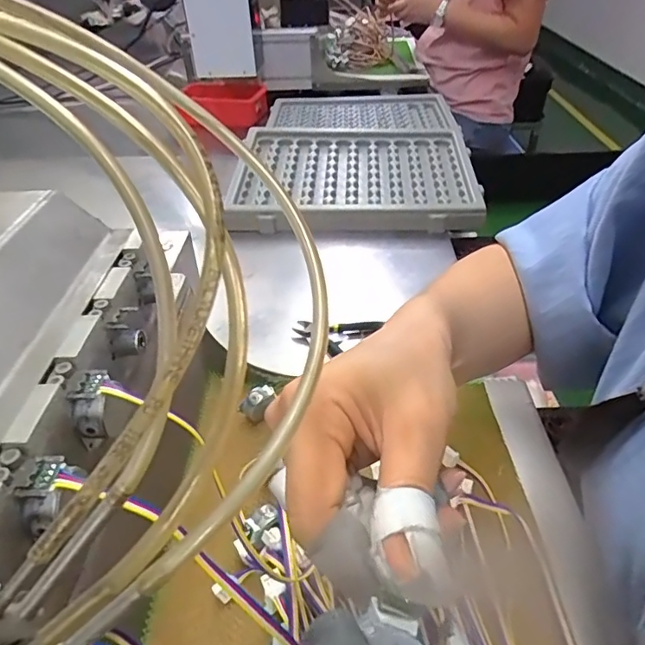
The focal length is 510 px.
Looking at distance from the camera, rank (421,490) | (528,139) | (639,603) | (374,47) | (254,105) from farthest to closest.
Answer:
(528,139) > (374,47) > (254,105) > (639,603) > (421,490)

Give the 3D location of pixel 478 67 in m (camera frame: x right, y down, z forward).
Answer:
(0.414, -0.675, 1.344)

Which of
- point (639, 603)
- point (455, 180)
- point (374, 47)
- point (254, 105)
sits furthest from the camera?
point (374, 47)

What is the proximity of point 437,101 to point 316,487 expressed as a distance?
1261 mm

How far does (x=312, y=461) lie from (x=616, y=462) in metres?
0.156

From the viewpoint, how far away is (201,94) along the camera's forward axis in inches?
46.13

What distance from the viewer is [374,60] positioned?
1.395m

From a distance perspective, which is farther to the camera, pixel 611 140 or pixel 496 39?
pixel 611 140

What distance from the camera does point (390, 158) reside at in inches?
35.95

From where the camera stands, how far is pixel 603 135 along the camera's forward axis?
2.068 meters

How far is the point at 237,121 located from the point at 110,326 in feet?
3.506

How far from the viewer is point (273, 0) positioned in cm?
136.7

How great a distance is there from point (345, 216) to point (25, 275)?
557 mm

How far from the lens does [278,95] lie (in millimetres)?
1244

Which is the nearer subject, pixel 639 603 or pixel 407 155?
pixel 639 603

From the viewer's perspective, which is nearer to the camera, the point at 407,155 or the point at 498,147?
the point at 407,155

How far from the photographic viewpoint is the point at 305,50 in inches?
49.95

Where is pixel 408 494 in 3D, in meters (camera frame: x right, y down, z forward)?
(0.026, 0.053, 0.155)

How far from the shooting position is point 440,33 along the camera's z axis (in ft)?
4.414

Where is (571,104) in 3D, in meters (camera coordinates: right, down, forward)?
(0.998, -0.873, 2.028)

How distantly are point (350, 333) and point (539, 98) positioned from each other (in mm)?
1824

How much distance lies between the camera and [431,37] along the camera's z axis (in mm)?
1363

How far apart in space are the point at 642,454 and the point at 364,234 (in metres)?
0.559
